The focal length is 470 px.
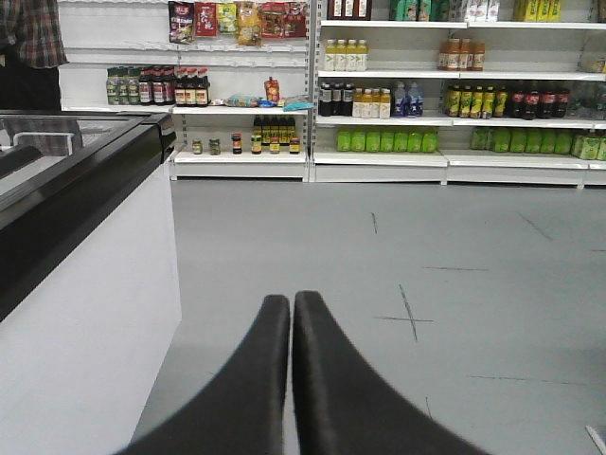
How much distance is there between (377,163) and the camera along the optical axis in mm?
3137

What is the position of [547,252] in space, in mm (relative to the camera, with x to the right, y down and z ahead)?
(1225, 214, 2263)

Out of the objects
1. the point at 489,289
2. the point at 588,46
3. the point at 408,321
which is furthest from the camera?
the point at 588,46

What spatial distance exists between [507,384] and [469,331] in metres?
0.260

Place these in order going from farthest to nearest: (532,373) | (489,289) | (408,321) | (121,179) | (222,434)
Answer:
(489,289)
(408,321)
(532,373)
(121,179)
(222,434)

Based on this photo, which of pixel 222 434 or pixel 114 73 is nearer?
pixel 222 434

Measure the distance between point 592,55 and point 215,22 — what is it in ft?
8.440

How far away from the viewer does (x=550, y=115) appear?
315.7 cm

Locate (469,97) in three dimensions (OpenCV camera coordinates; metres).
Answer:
(1.165, -0.729, 3.097)

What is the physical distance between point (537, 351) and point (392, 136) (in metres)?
1.961

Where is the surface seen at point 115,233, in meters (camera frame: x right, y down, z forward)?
(-0.276, 0.040, 0.736)

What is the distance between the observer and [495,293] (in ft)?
6.260

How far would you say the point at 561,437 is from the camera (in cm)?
124.9

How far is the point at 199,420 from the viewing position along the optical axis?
2.60 inches

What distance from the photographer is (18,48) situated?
93.95 inches

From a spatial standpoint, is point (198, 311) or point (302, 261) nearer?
point (198, 311)

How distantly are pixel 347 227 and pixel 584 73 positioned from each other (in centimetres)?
198.8

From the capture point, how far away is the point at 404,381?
143.4 cm

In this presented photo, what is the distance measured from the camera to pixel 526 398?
1.381 m

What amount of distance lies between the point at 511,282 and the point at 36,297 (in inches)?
75.65

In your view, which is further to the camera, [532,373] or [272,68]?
[272,68]

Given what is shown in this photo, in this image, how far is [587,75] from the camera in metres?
3.004

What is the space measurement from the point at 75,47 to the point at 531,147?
10.735 ft
